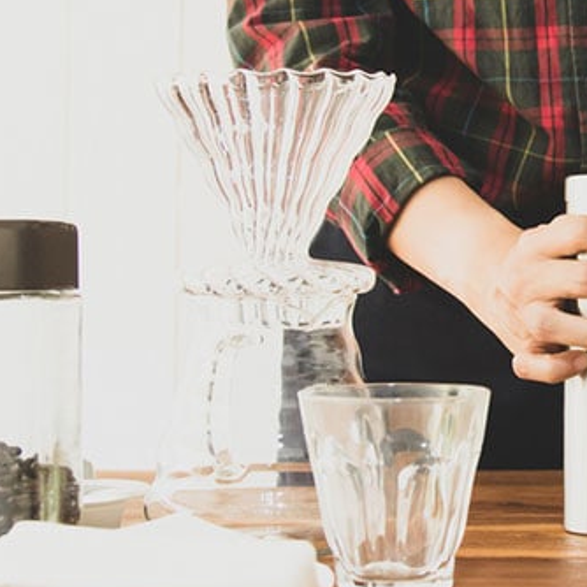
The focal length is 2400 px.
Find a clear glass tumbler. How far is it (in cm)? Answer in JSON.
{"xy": [394, 480], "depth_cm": 107.6}
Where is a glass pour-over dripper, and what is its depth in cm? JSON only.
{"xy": [262, 290], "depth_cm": 116.4}
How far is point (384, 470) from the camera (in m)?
1.08
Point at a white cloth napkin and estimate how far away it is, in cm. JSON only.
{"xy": [159, 575], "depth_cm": 99.4}
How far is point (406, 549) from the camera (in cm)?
107.9
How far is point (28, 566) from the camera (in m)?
1.01
